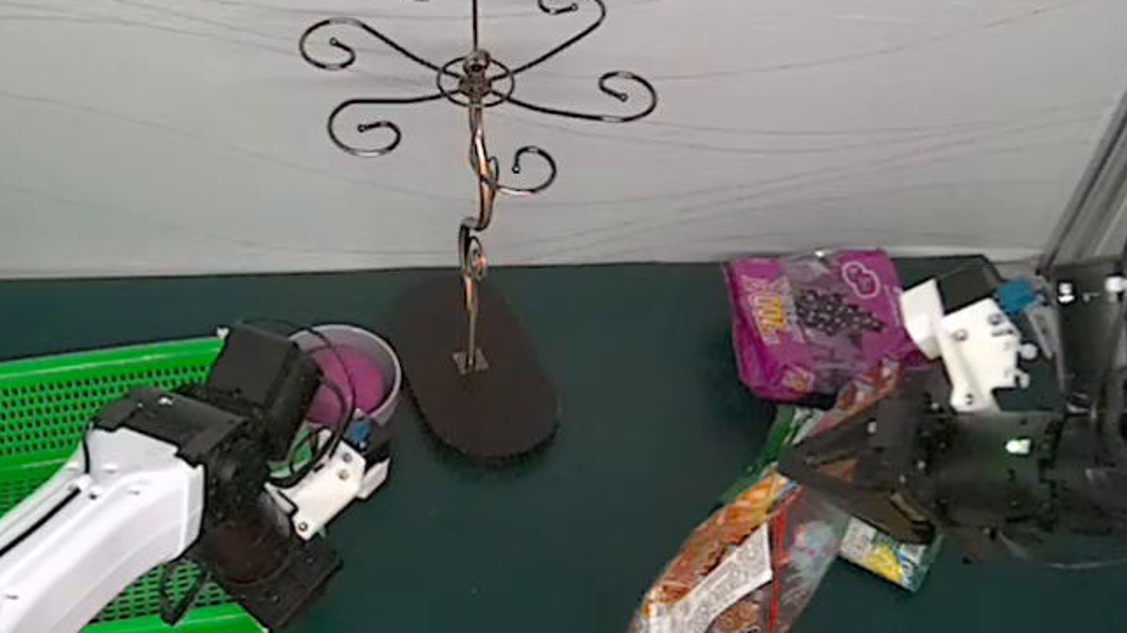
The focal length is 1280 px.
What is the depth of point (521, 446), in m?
1.086
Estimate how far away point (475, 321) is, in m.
1.101
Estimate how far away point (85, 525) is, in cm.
57.8
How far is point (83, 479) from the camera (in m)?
0.595
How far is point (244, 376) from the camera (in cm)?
75.0
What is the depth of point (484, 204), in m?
0.973
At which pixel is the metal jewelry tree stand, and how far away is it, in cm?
(475, 362), 114.5 cm
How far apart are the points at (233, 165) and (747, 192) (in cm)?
47.9
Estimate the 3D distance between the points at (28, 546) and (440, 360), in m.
0.626
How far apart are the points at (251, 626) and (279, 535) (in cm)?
6.3
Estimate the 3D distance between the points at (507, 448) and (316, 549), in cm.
30.4
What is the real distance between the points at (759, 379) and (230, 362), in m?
0.545
